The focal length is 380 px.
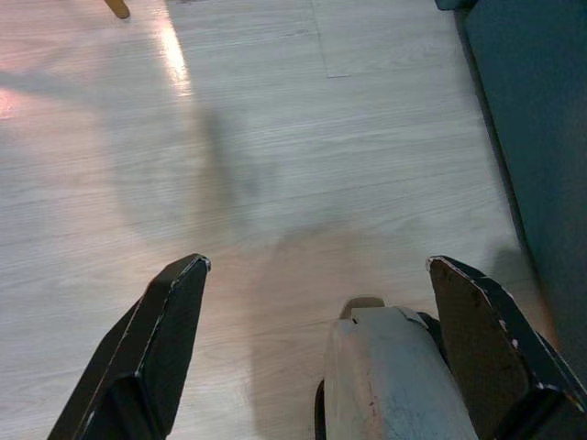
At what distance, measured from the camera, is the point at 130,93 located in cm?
57.8

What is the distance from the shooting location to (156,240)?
542mm

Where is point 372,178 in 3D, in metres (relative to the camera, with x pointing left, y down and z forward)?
(-0.115, -0.068, 0.583)

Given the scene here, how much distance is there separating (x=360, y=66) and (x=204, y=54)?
0.824ft

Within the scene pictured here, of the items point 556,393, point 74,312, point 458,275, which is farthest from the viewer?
point 74,312

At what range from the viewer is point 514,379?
0.069m

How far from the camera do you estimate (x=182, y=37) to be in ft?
1.964

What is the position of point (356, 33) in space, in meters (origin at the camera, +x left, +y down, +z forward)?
(-0.097, -0.313, 0.622)

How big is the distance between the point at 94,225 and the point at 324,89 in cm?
40.3

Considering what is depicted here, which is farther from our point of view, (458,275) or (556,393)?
(458,275)

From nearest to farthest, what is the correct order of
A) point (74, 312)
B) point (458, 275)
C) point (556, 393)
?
point (556, 393) < point (458, 275) < point (74, 312)

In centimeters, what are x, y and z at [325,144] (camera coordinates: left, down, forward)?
(-4.2, -12.1, 58.6)

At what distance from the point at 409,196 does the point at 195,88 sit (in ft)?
1.220

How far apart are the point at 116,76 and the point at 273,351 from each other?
0.478 meters

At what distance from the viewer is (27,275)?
1.708 ft

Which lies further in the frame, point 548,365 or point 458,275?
point 458,275

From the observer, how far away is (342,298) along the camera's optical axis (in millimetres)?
543

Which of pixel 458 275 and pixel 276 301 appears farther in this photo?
pixel 276 301

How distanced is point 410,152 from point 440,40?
0.211m

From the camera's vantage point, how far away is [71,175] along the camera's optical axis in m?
0.550

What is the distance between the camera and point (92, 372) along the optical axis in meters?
0.068

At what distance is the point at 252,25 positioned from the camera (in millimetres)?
610

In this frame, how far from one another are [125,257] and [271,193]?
0.748 feet
